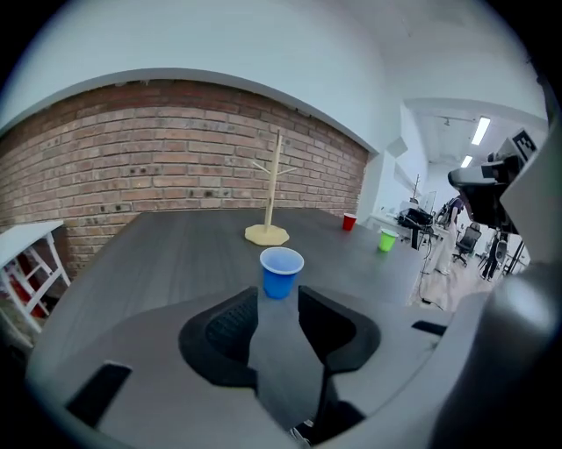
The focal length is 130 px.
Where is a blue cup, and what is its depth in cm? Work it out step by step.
Location: (282, 264)
Edges: (281, 247), (281, 298)
Span in the image = 298 - 247 = 51 px
Real span ≈ 9.7 cm
Distance from the camera = focal length × real span / span in the image = 130 × 9.7 / 51 = 24.7 cm
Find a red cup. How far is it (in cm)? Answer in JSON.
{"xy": [349, 218], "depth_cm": 64.6}
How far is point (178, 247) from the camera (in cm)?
32.8
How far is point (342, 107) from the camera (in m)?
0.749
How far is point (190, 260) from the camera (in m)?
0.289
